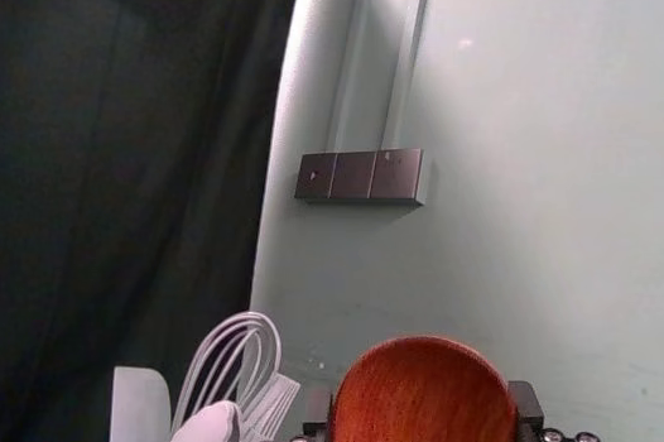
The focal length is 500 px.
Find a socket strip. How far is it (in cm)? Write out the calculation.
Location: (362, 176)
Opposite edges: (362, 152), (362, 203)
Apparent size = 203 - 152 = 51 px
Real size ≈ 9.2 cm
Depth = focal length × real size / apparent size = 500 × 9.2 / 51 = 90.2 cm
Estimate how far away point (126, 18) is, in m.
0.805
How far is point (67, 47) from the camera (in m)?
0.743
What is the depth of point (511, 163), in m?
0.765
